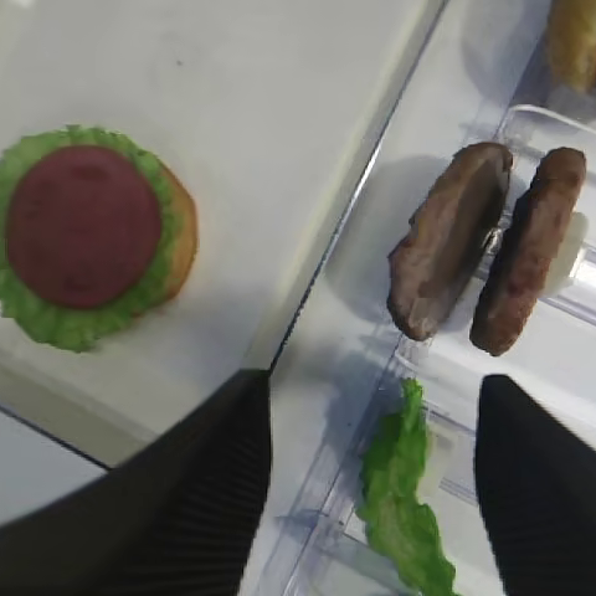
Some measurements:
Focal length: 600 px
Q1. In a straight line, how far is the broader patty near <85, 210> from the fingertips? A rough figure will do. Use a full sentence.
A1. The separation between the fingertips and the broader patty near <85, 210> measures 10 in.

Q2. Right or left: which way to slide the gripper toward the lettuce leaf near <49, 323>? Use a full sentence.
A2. From the hand's current position, the lettuce leaf near <49, 323> is to the left.

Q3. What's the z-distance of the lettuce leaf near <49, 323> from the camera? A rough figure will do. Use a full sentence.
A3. The distance between the camera and the lettuce leaf near <49, 323> comes out to 12 in.

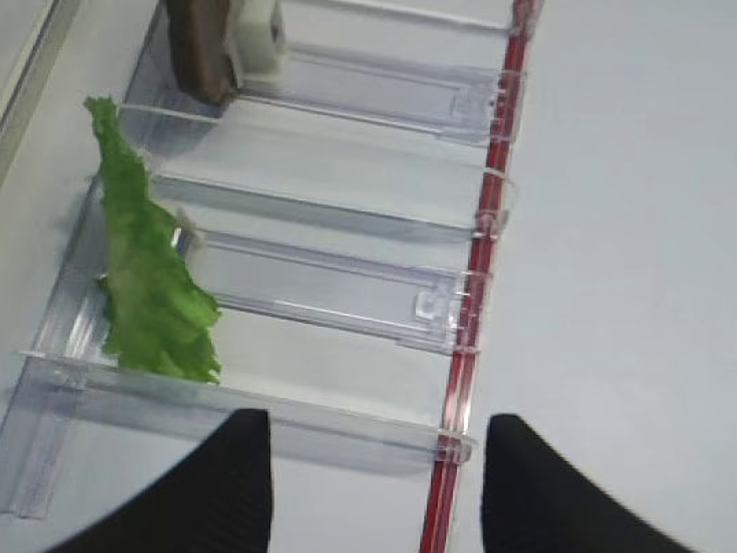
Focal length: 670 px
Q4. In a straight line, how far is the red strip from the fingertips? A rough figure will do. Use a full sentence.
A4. The separation between the fingertips and the red strip measures 7 in.

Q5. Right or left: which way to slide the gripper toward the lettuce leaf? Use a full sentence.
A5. From the hand's current position, the lettuce leaf is to the left.

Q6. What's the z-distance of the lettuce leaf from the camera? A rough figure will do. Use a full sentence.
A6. The distance between the camera and the lettuce leaf comes out to 9 in.

